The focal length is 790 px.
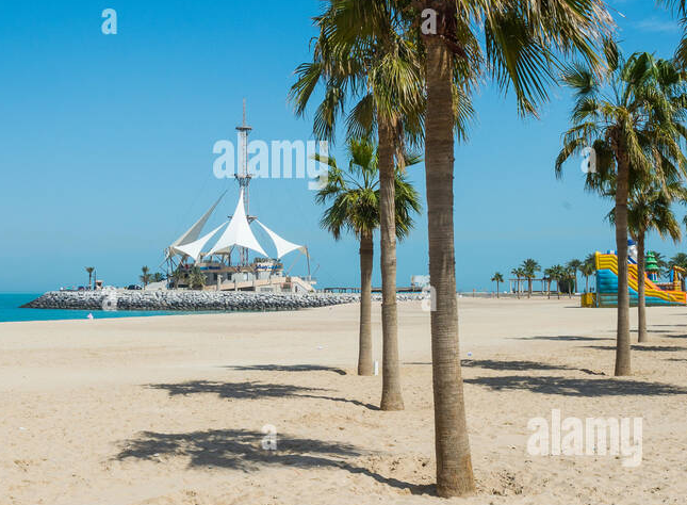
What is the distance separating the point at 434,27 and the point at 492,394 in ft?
34.6

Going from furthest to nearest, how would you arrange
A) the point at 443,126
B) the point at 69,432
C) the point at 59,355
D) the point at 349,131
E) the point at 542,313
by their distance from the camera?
the point at 542,313 → the point at 59,355 → the point at 349,131 → the point at 69,432 → the point at 443,126

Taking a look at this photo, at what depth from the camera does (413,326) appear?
5092 centimetres

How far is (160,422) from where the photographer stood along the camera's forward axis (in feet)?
44.6

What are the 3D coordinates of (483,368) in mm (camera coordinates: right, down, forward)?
(3945, 3295, 23320)

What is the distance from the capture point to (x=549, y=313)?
2939 inches

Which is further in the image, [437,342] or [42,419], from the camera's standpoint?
[42,419]

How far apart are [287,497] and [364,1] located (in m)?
5.90

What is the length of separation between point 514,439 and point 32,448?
721 centimetres

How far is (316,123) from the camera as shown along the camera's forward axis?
16.3m

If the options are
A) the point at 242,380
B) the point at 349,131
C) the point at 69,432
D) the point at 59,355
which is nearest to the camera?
the point at 69,432

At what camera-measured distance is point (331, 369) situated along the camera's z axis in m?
22.7

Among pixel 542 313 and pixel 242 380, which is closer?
pixel 242 380

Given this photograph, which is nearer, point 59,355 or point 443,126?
point 443,126

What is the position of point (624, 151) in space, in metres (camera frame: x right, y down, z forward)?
(7.11, -2.59, 20.73)

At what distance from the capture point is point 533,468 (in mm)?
10402

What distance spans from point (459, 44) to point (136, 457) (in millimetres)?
6869

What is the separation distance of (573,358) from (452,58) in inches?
762

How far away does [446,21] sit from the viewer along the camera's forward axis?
28.9 feet

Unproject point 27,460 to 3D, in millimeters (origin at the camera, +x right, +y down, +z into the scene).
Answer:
(-4313, 2833, 10515)

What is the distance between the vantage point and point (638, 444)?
11978 millimetres

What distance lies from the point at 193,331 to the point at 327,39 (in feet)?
99.8

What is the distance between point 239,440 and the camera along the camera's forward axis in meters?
12.1
